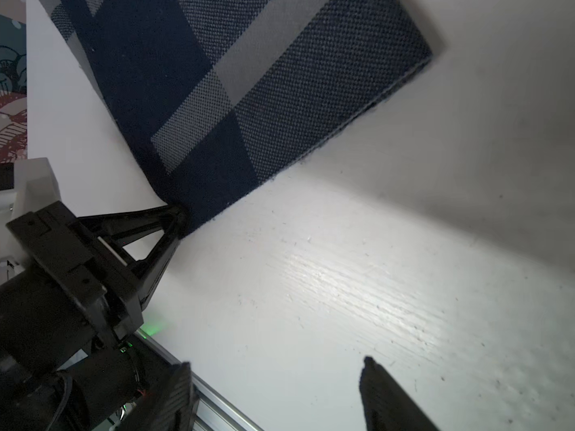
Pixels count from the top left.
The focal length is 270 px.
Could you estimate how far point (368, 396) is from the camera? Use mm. 88 mm
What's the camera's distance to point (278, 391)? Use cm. 22.6 cm
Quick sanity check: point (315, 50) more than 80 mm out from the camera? Yes
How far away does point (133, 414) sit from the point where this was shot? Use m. 0.066 m
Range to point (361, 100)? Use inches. 6.4 in
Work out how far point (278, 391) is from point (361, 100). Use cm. 21.7 cm
